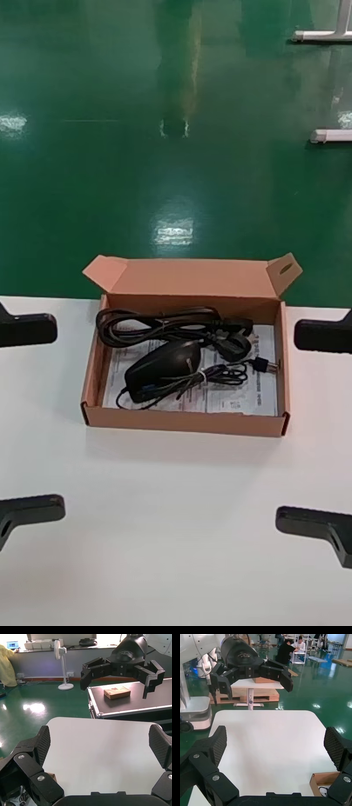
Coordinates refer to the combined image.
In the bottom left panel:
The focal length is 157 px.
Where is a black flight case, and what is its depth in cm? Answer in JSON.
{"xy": [159, 698], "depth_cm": 165.4}
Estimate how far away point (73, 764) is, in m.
0.59
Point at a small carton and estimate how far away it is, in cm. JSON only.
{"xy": [117, 692], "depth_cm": 166.4}
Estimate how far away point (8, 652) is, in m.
3.29
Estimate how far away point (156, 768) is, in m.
0.55
